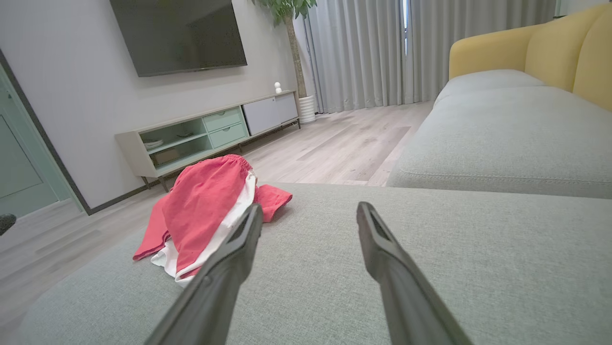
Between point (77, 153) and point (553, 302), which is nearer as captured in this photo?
point (553, 302)

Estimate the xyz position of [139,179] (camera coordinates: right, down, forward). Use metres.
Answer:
(-1.392, -0.098, 1.943)

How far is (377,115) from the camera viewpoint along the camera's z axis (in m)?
2.919

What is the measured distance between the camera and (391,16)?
9.712 feet

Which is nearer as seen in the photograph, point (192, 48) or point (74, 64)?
point (74, 64)

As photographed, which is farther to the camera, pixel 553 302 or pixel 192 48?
pixel 192 48

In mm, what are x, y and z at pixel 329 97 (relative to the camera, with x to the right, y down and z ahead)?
(375, -1543, 3840)

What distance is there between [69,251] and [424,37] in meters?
3.937

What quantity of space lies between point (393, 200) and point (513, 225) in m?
0.149

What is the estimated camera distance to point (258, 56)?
286.5 cm

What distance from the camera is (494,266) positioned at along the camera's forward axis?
0.217 metres

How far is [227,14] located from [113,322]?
9.666ft

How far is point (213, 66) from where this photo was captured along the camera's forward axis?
2.304m

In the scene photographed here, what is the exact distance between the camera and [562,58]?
108.9 cm

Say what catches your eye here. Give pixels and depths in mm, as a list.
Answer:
- garment (206, 210): 340 mm
- TV cabinet (210, 136): 2082 mm

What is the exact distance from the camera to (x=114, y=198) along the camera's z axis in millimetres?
1805

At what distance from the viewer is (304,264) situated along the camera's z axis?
0.272 m

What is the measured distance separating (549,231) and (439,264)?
0.134 m
